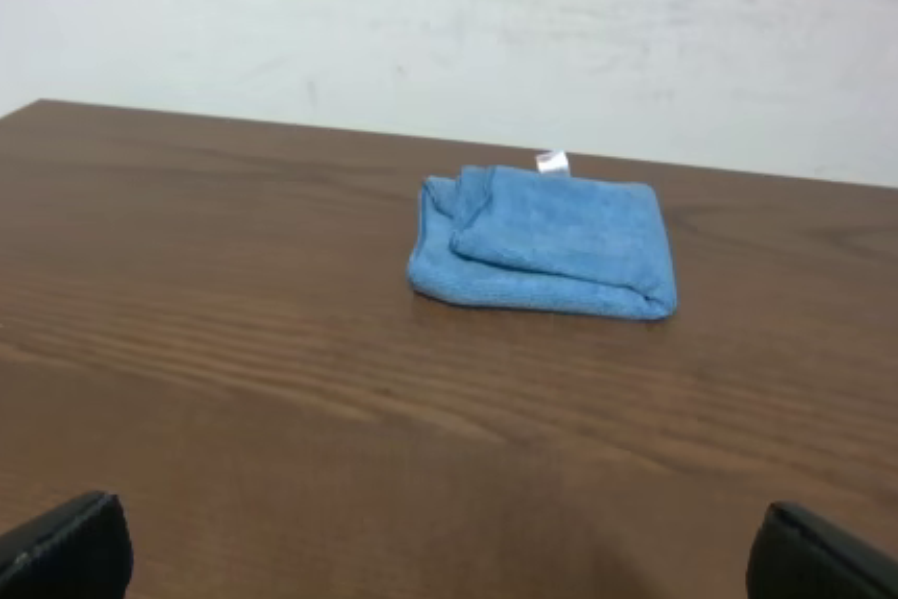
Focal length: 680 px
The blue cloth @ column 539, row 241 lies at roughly 41.8 centimeters from the camera.
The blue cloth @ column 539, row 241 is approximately 15.4 centimeters in width.
